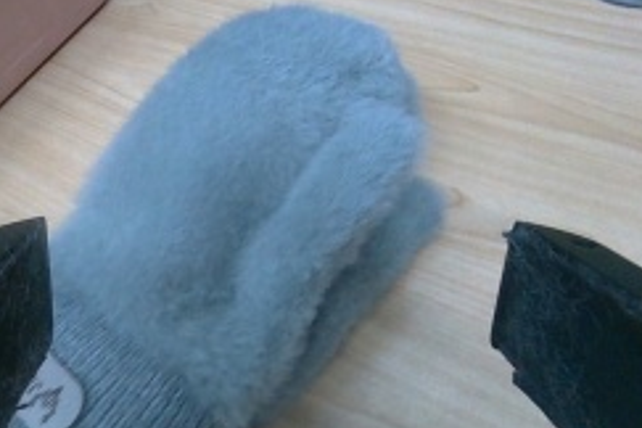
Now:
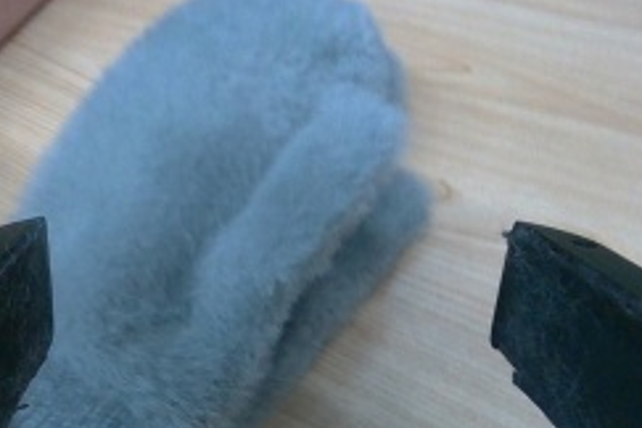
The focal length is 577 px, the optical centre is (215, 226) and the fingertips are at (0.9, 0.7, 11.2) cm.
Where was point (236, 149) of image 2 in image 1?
[274, 154]
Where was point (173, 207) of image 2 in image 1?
[221, 203]
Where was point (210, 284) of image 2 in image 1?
[252, 271]
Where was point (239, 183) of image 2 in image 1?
[276, 184]
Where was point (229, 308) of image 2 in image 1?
[270, 292]
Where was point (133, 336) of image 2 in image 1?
[188, 314]
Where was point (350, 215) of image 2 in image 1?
[376, 210]
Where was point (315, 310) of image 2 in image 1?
[343, 299]
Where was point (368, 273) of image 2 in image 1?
[389, 268]
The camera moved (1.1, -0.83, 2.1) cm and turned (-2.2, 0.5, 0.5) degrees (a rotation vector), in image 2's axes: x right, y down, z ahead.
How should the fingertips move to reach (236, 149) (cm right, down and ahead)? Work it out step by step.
Same point in image 1: (274, 154)
Lens distortion: small
With the camera's turn undone = (274, 154) rotated by (2.2, -0.5, -0.5) degrees = (269, 131)
Parallax in x = 269 - 236 = 33 px
Pixels from centre = 269 - 215 = 54 px
Depth = (focal length * move right - pixels from centre * move ahead) / parallax = (577 * 1.1 - 54 * 2.1) / 33 = (634.7 - 113.4) / 33 = 521.3 / 33 = 15.8 cm
Right of the camera = (x - centre x) * depth / focal length = (236 - 215) * 15.8 / 577 = 0.6 cm
Down from the camera = (y - centre y) * depth / focal length = (149 - 226) * 15.8 / 577 = -2.1 cm
From the fingertips = (right, down, depth) - fingertips = (0.6, -2.1, 15.8) - (0.9, 0.7, 11.2) = (-0.3, -2.8, 4.6) cm
Would closing now pinch that exact spot? no
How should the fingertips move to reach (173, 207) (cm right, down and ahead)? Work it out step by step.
Same point in image 1: (221, 203)
Lens distortion: small
With the camera's turn undone = (221, 203) rotated by (2.2, -0.5, -0.5) degrees = (216, 181)
Parallax in x = 216 - 173 = 43 px
Pixels from centre = 216 - 215 = 1 px
Depth = (focal length * move right - pixels from centre * move ahead) / parallax = (577 * 1.1 - 1 * 2.1) / 43 = (634.7 - 2.1) / 43 = 632.6 / 43 = 14.7 cm
Right of the camera = (x - centre x) * depth / focal length = (173 - 215) * 14.7 / 577 = -1.1 cm
Down from the camera = (y - centre y) * depth / focal length = (207 - 226) * 14.7 / 577 = -0.5 cm
From the fingertips = (right, down, depth) - fingertips = (-1.1, -0.5, 14.7) - (0.9, 0.7, 11.2) = (-2.0, -1.2, 3.5) cm
Would closing now pinch that exact spot? no
